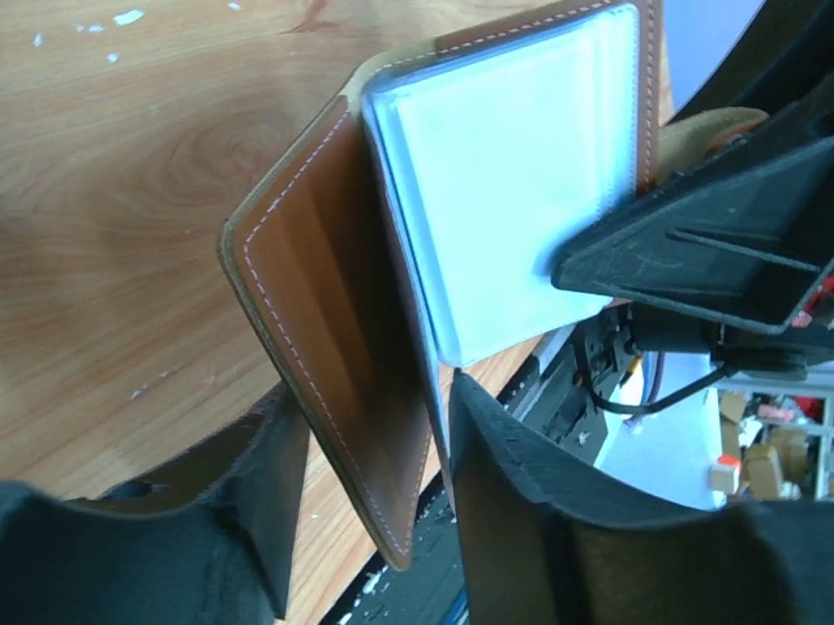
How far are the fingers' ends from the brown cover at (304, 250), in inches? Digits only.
2.3
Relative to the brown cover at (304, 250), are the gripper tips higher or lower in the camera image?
lower
